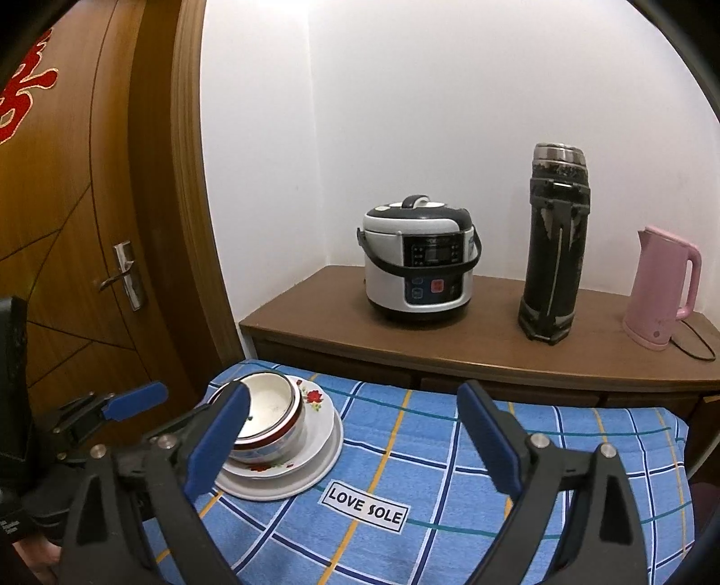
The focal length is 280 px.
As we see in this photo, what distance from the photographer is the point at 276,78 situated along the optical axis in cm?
49.3

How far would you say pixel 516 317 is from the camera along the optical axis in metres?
0.48

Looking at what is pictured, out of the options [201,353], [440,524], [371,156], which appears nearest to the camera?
[440,524]

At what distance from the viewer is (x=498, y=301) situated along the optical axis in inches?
21.75

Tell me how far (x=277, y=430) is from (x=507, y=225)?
2.253ft

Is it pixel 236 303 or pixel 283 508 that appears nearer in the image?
pixel 283 508

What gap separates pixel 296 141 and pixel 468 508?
817mm

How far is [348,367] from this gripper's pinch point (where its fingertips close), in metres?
0.35

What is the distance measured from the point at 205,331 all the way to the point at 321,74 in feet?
2.56

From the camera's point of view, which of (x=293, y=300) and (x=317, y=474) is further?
(x=293, y=300)

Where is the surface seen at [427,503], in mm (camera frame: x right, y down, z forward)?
(81, 210, 233)

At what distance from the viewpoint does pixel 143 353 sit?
0.51m

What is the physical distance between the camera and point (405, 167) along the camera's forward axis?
654 millimetres

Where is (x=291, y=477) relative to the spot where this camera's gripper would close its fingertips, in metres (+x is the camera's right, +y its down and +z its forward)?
(-0.068, 0.152, 0.130)

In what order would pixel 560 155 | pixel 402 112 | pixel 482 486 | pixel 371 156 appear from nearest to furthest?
1. pixel 482 486
2. pixel 560 155
3. pixel 402 112
4. pixel 371 156

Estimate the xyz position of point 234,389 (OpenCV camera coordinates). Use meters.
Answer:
(-0.047, 0.033, 0.101)

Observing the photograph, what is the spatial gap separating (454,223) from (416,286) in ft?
0.40

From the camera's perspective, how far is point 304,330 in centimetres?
50.7

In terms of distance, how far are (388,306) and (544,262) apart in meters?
0.28

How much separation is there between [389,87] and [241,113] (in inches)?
15.75

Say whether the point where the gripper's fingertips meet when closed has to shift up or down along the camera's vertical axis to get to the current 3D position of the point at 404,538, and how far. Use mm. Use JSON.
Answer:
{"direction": "down", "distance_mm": 194}

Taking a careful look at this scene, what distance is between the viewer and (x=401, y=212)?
418 mm

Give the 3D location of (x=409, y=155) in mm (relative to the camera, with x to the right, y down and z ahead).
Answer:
(151, -402, 635)

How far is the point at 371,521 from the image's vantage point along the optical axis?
0.22 metres

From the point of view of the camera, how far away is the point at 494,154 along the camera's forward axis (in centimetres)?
54.3

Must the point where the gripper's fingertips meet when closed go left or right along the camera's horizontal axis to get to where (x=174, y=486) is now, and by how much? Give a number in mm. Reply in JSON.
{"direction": "left", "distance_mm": 48}

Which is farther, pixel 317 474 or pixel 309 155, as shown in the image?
pixel 309 155
